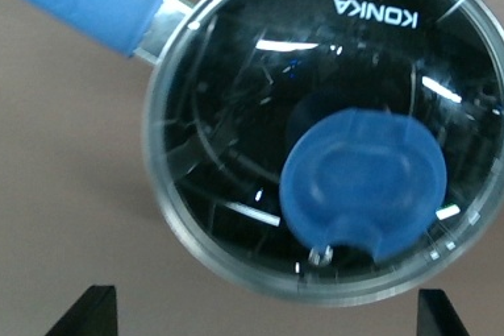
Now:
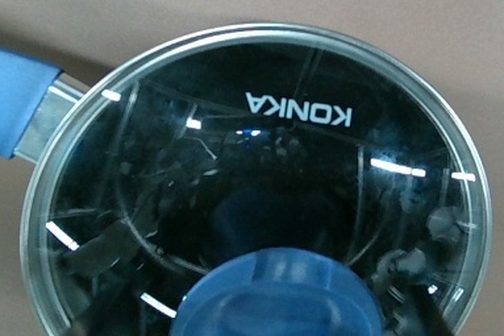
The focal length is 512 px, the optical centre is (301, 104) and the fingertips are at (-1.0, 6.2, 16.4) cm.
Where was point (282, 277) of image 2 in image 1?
[367, 135]
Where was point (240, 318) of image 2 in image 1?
[332, 171]
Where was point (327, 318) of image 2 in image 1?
[400, 172]
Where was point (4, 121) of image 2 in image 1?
[133, 22]
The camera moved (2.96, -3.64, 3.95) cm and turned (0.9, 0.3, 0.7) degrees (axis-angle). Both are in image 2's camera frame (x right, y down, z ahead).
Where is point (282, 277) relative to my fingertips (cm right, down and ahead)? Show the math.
Same point in image 1: (367, 135)
Lens distortion: small
With the camera's turn undone = (367, 135) rotated by (-0.9, -0.3, -0.7) degrees = (365, 142)
Disparity in y = 142 − 277 = -135 px
Pixels from centre = 142 − 104 = 38 px
Depth = (focal length × move down − pixels from centre × move ahead) / disparity = (512 × (-3.64) − 38 × 3.95) / (-135) = (-1863.68 − 150.1) / (-135) = -2013.78 / (-135) = 14.9 cm
Right of the camera = (x − centre x) × depth / focal length = (282 − 301) × 14.9 / 512 = -0.6 cm
Down from the camera = (y − centre y) × depth / focal length = (277 − 104) × 14.9 / 512 = 5.0 cm
Offset = (right, down, depth) − fingertips = (-0.6, 5.0, 14.9) − (-1.0, 6.2, 16.4) = (0.4, -1.2, -1.5) cm
Between the fingers? maybe
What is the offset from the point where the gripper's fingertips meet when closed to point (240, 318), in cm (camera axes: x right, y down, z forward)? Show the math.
Same point in image 1: (332, 171)
Lens distortion: small
With the camera's turn undone = (332, 171) rotated by (-0.9, -0.3, -0.7) degrees = (330, 179)
Disparity in y = 179 − 318 = -139 px
Pixels from centre = 179 − 104 = 75 px
Depth = (focal length × move down − pixels from centre × move ahead) / disparity = (512 × (-3.64) − 75 × 3.95) / (-139) = (-1863.68 − 296.25) / (-139) = -2159.93 / (-139) = 15.5 cm
Right of the camera = (x − centre x) × depth / focal length = (240 − 301) × 15.5 / 512 = -1.8 cm
Down from the camera = (y − centre y) × depth / focal length = (318 − 104) × 15.5 / 512 = 6.5 cm
Offset = (right, down, depth) − fingertips = (-1.8, 6.5, 15.5) − (-1.0, 6.2, 16.4) = (-0.8, 0.3, -0.9) cm
Between the fingers? yes
